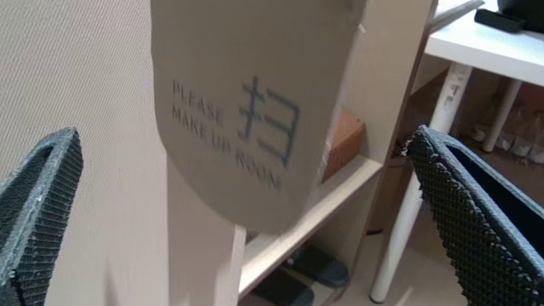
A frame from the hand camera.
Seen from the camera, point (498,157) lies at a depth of 1.87 m.
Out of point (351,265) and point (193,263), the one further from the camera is point (351,265).
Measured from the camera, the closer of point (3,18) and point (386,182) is point (3,18).
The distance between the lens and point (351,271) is 1.25 m.
